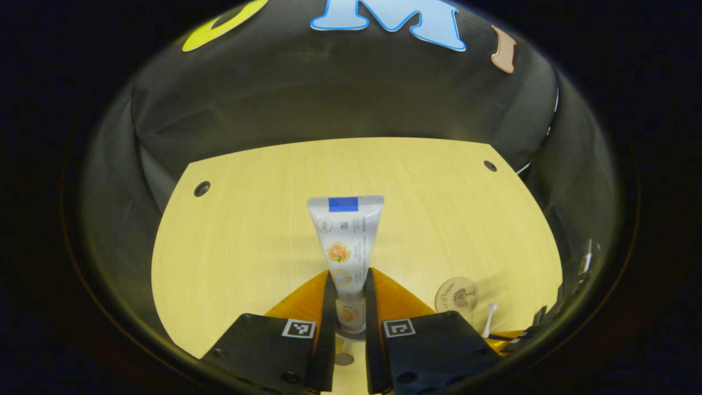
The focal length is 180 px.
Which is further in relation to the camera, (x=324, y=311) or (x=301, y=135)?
(x=301, y=135)

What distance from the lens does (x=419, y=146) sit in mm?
489

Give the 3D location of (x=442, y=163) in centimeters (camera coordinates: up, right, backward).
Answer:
(11.2, 26.1, -44.6)

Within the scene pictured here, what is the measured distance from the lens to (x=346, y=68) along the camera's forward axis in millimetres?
306

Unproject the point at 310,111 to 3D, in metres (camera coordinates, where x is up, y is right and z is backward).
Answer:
(0.253, -0.105, -0.398)

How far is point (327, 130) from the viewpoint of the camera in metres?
0.459

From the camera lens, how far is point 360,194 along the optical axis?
36.2 cm

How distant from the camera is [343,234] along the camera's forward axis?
9.5cm

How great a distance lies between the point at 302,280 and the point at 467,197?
1.370 feet

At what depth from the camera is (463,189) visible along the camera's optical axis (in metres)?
0.388

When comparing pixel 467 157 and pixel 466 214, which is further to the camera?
pixel 467 157

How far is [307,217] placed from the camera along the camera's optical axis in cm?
32.0

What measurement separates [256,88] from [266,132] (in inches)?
6.08

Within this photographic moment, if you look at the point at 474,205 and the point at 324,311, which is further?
the point at 474,205

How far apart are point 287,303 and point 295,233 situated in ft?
0.721

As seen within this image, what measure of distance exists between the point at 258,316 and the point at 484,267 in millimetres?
387

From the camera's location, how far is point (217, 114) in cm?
32.8

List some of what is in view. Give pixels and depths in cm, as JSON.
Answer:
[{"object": "white toothpaste tube", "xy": [346, 246], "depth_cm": 9.9}, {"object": "coaster", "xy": [456, 295], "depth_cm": 22.2}]
